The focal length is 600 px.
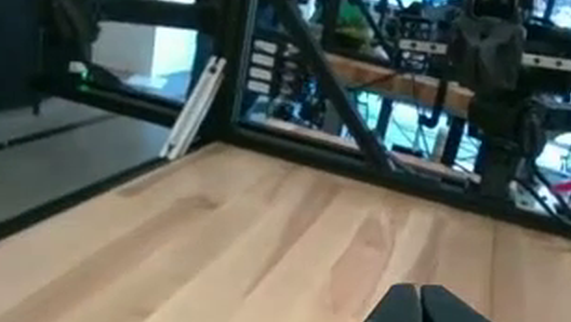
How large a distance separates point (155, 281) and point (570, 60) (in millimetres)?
420

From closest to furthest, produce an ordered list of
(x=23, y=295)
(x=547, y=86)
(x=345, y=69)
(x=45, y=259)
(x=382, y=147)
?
(x=23, y=295)
(x=45, y=259)
(x=547, y=86)
(x=382, y=147)
(x=345, y=69)

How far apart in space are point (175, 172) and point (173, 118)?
0.169m

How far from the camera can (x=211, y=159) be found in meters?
0.753

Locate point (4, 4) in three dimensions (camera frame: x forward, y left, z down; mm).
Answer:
(3317, 1378, -769)

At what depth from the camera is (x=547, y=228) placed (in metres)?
0.703

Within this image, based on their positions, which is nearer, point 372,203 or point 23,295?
point 23,295

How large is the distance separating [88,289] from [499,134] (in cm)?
48.5

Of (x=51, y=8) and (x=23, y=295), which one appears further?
(x=51, y=8)

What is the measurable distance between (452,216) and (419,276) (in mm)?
188

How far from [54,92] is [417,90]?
110.4cm

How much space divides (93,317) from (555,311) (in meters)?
0.380

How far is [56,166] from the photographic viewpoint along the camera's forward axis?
3.009 metres

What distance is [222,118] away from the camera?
2.666 feet

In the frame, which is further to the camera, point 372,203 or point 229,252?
point 372,203

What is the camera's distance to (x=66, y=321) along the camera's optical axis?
394 mm

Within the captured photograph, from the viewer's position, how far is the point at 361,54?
1919 mm

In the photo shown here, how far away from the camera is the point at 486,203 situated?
724mm

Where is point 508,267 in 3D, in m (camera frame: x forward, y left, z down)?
(0.587, -0.228, 0.108)

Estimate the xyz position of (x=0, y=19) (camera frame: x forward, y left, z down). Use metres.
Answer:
(3.320, 1.400, -0.696)

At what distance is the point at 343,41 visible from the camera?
6.541 ft

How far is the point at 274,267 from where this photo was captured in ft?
1.670

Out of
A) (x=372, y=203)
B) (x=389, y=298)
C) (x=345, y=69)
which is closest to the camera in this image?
(x=389, y=298)
